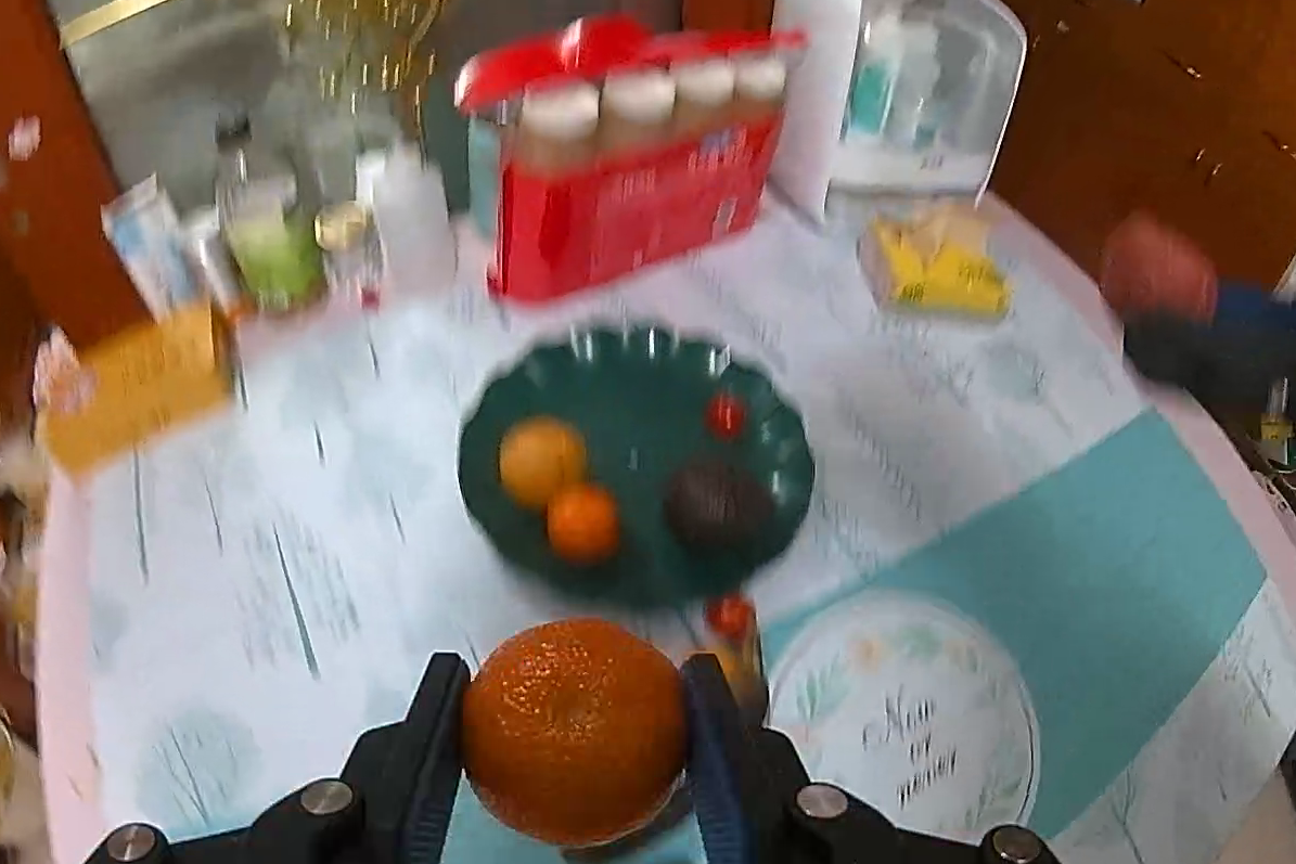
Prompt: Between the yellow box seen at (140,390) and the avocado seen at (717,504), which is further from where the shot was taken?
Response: The yellow box lies farther out.

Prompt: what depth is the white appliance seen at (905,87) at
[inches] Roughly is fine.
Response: Roughly 21 in.

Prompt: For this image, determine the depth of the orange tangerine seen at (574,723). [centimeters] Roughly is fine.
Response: That's 10 cm.

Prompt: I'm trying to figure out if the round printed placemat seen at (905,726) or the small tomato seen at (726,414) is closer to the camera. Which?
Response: Pretty sure it's the round printed placemat.

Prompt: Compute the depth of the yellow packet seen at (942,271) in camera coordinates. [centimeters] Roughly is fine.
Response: Depth: 51 cm.

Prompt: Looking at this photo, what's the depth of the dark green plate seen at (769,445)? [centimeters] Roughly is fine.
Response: Maybe 45 cm.

